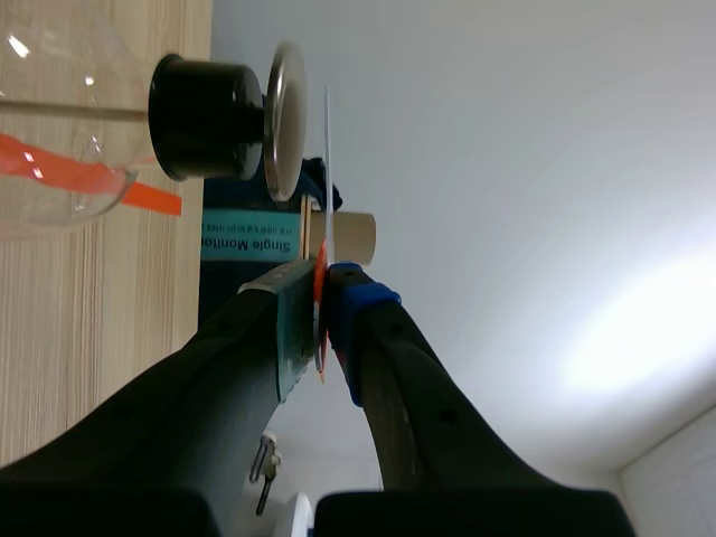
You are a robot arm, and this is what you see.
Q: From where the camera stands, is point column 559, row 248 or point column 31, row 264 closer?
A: point column 31, row 264
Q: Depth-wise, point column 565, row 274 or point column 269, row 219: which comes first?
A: point column 269, row 219
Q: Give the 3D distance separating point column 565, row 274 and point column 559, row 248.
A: 11 centimetres
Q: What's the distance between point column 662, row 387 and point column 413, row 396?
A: 207 centimetres
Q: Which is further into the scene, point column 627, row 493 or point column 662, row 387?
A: point column 627, row 493
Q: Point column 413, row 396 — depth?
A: 7 centimetres
